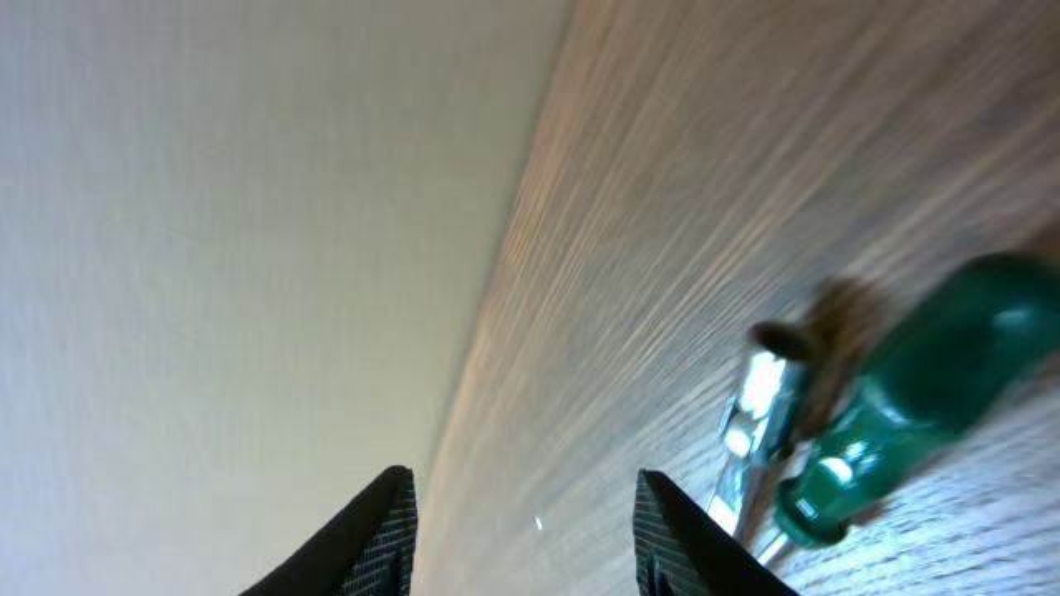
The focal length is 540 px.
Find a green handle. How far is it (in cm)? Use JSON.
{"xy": [978, 336], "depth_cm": 8.2}
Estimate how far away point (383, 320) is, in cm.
27.0
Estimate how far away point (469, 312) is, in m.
0.298
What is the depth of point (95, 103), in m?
0.146
